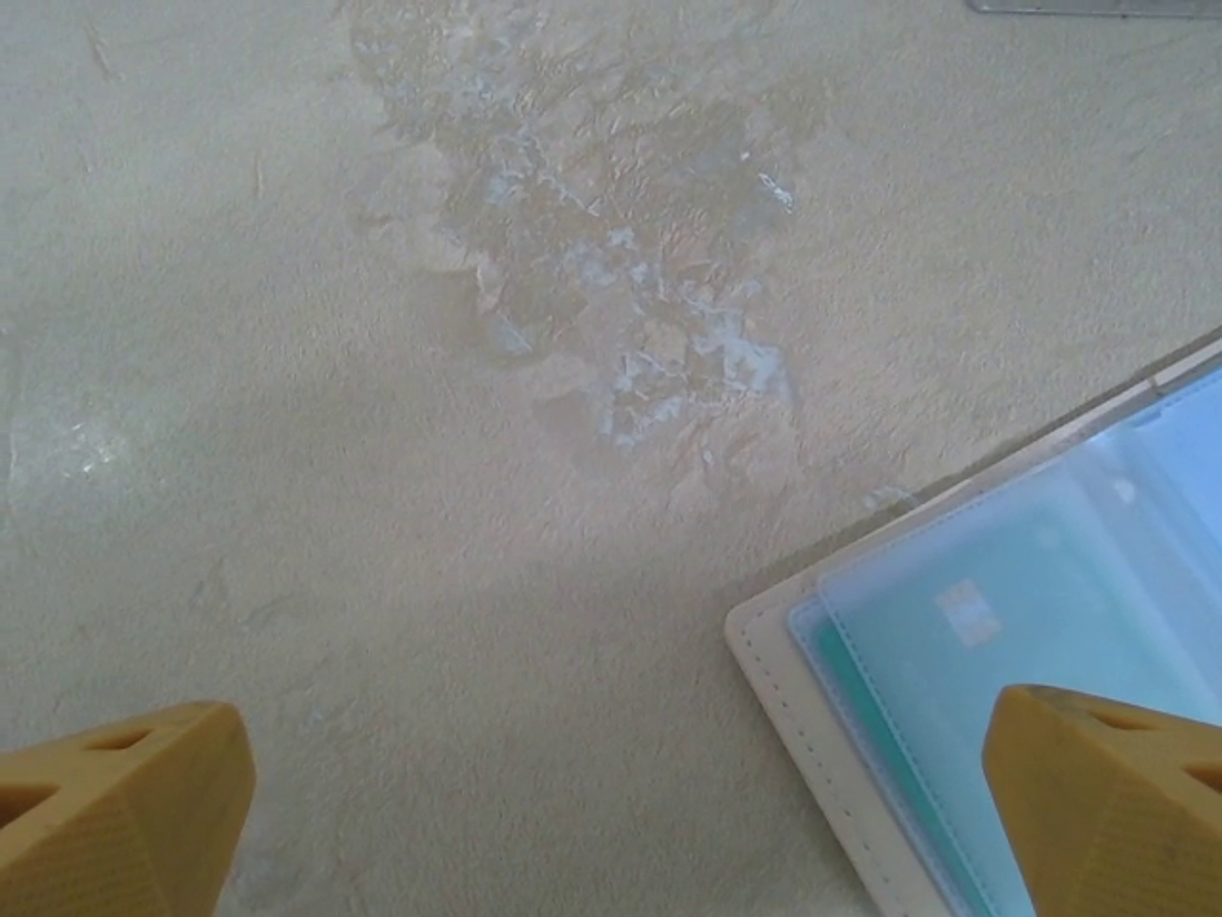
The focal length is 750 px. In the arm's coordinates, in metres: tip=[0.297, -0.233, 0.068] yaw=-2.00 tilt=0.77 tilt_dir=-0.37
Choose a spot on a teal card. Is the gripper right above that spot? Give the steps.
Teal card: pixel (993, 640)
Going straight down, the gripper lands at: (624, 716)
Error right in the picture ≈ 0.068 m
Error up in the picture ≈ 0.014 m
Picture right, in the arm's axes = (cos(yaw), sin(yaw)) = (cos(-2.00), sin(-2.00)) = (-0.416, -0.909)
Picture up, in the arm's axes = (-sin(yaw), cos(yaw)) = (0.909, -0.416)
Move = error right × picture right + error up × picture up = 0.068 × (-0.416, -0.909) + 0.014 × (0.909, -0.416) = (-0.016, -0.068) m
Target = tip + move = (0.297, -0.233) + (-0.016, -0.068) = (0.281, -0.301) m
Length of the move = √((-0.016)² + (-0.068)²) = 0.070 m
Lined up (within 0.02 m)? 0.070 ≥ 0.02, so no
